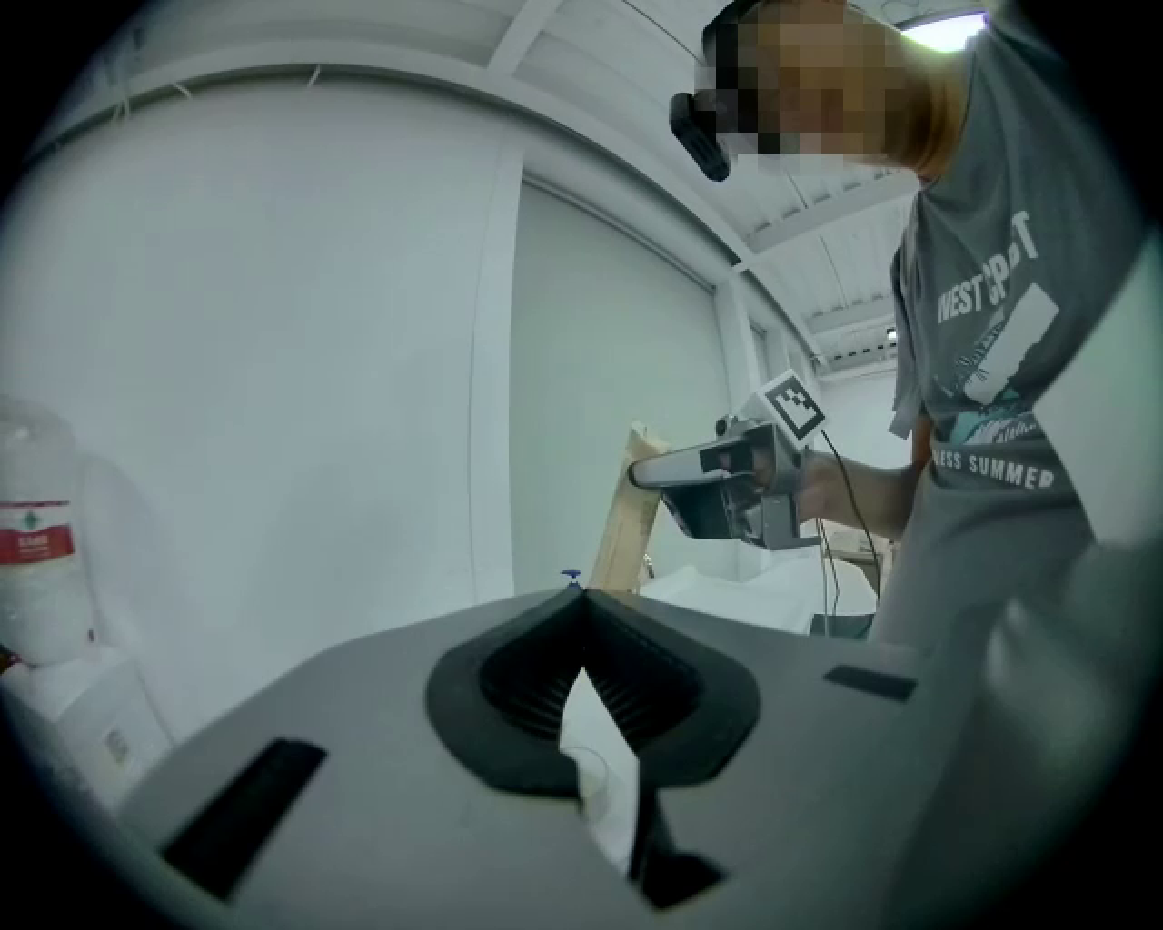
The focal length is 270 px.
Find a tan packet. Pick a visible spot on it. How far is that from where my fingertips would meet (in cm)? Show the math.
Where the fingertips would meet: pixel (601, 588), depth ≈ 11.0 cm
Tan packet: pixel (626, 525), depth ≈ 24.1 cm
Ahead = object depth − fingertip depth = 24.1 − 11.0 = 13.1 cm
Right of the fingertips ≈ 3.1 cm
Down from the fingertips ≈ 0.3 cm
Distance = √(ahead² + right² + down²) = √(13.1² + 3.1² + 0.3²) = 13.5 cm
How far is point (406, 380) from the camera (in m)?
0.513
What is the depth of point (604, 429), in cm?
101.4
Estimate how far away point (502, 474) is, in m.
0.628
